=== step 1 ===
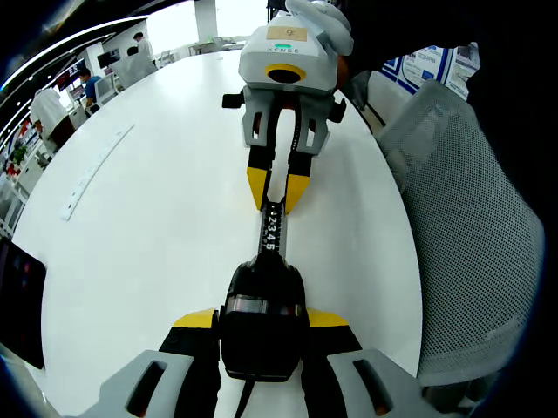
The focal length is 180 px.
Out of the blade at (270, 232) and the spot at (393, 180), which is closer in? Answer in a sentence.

Of the blade at (270, 232) and the spot at (393, 180), the camera is closer to the blade at (270, 232).

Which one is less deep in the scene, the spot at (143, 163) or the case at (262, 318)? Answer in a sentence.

From the camera's viewpoint, the closer of the spot at (143, 163) and the case at (262, 318) is the case at (262, 318).

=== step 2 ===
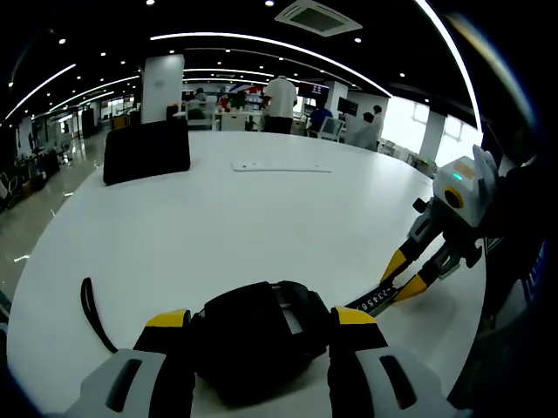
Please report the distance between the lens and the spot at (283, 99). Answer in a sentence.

The depth of the spot at (283, 99) is 88.5 inches.

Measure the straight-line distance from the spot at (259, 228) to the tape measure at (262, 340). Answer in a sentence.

A string stretched from the spot at (259, 228) to the tape measure at (262, 340) would measure 7.8 inches.

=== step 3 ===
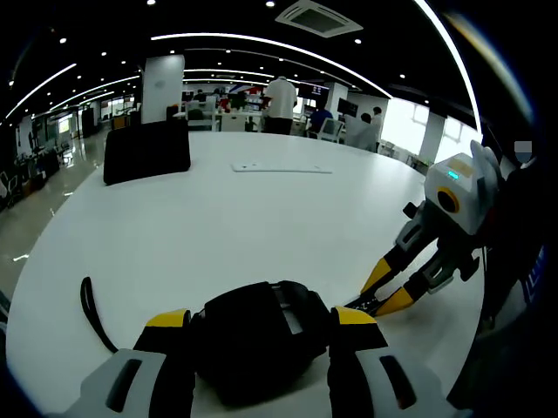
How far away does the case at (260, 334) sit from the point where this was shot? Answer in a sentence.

The case at (260, 334) is at a depth of 2.6 inches.

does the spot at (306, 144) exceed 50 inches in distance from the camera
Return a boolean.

false

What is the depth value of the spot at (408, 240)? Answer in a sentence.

The camera is separated from the spot at (408, 240) by 6.6 inches.

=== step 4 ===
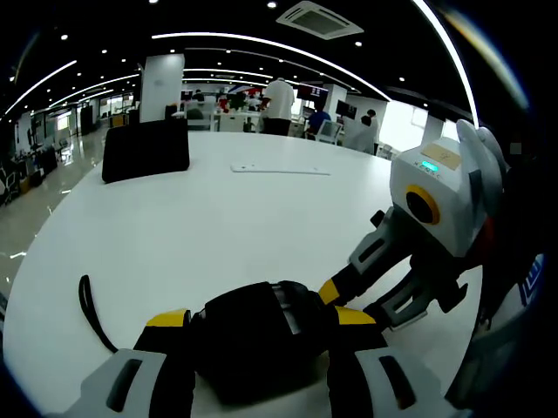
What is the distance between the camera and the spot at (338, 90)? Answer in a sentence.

Looking through the camera, the spot at (338, 90) is about 185.5 inches away.

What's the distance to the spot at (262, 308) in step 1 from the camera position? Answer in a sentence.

The camera sees the spot at (262, 308) in step 1 at a depth of 3.1 inches.

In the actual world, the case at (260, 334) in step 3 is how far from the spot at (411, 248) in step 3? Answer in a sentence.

Going straight from the case at (260, 334) in step 3 to the spot at (411, 248) in step 3 covers 7.3 inches.

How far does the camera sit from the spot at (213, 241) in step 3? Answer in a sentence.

The spot at (213, 241) in step 3 is at a depth of 9.0 inches.

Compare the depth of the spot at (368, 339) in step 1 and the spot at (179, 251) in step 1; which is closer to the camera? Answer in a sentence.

Comparing the spot at (368, 339) in step 1 and the spot at (179, 251) in step 1, the smaller distance from the camera belongs to the spot at (368, 339) in step 1.

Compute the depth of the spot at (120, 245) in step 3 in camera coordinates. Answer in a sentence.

The spot at (120, 245) in step 3 is at a depth of 7.4 inches.

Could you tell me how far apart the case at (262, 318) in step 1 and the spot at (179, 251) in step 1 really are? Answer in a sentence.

The segment joining the case at (262, 318) in step 1 and the spot at (179, 251) in step 1 has a length of 5.8 inches.

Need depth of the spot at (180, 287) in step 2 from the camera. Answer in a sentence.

The distance between the lens and the spot at (180, 287) in step 2 is 6.5 inches.

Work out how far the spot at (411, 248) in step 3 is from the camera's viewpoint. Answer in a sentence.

The spot at (411, 248) in step 3 has a depth from the camera of 6.3 inches.

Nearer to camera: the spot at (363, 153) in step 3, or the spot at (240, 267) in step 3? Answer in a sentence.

Comparing the spot at (363, 153) in step 3 and the spot at (240, 267) in step 3, the smaller distance from the camera belongs to the spot at (240, 267) in step 3.

